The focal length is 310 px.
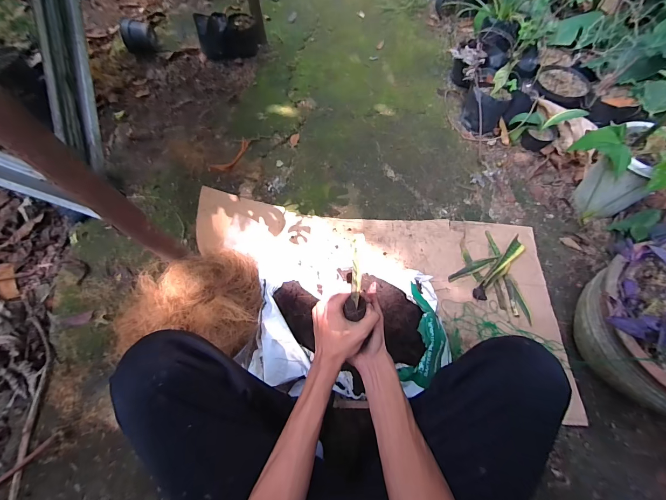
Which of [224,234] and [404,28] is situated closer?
[224,234]

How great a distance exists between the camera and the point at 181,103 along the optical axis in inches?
45.94

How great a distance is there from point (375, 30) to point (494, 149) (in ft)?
2.729

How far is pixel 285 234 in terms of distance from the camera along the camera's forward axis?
0.901m

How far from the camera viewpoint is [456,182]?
39.32 inches

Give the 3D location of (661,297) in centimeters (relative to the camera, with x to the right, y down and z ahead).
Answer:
(64.5, 9.3, 61.6)

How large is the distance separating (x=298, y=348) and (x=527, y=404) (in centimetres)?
43.9

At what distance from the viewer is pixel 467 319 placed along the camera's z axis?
30.73 inches

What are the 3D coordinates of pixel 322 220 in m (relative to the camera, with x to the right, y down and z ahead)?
(-0.033, -0.091, 0.931)

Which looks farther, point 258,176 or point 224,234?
point 258,176

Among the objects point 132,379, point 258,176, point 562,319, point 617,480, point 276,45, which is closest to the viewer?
point 132,379

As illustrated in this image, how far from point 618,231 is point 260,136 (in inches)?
44.15

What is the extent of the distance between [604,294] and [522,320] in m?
0.207

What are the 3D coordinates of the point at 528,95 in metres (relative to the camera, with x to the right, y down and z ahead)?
(0.660, -0.524, 1.042)

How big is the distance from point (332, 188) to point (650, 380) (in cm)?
82.9

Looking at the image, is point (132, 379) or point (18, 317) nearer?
point (132, 379)

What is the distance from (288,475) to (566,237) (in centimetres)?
95.6

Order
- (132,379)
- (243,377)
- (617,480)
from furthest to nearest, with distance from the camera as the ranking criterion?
(617,480), (243,377), (132,379)

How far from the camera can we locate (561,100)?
1.031 m

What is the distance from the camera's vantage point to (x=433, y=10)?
1.475m

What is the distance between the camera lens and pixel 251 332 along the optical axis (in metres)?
0.671

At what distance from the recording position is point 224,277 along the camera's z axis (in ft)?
2.143

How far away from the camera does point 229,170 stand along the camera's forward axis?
3.329 feet
